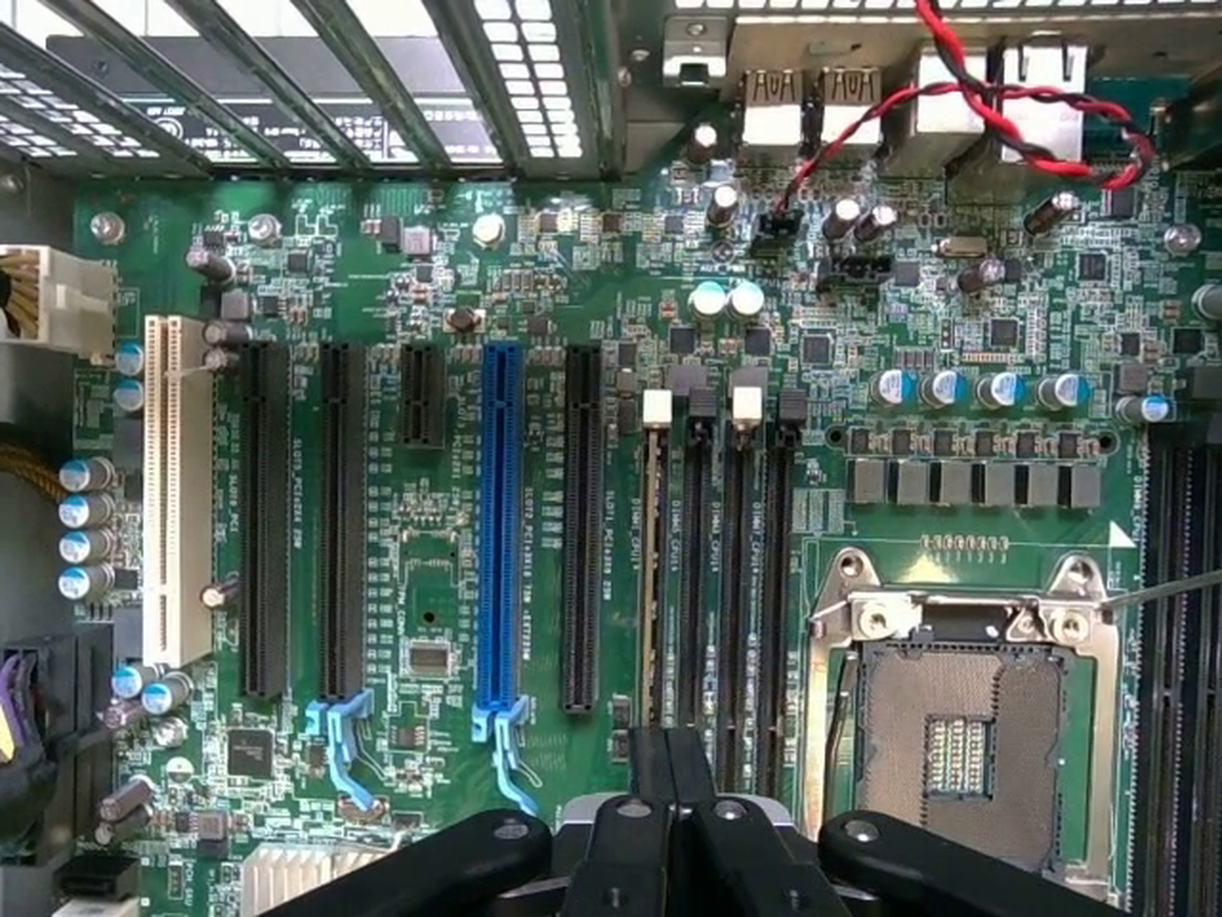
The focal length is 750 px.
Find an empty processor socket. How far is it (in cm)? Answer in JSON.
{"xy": [965, 736], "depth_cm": 18.9}
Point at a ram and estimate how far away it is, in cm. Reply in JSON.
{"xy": [655, 572], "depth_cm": 18.8}
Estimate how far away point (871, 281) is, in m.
0.178
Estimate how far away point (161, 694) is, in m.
0.190
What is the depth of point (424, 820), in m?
0.196
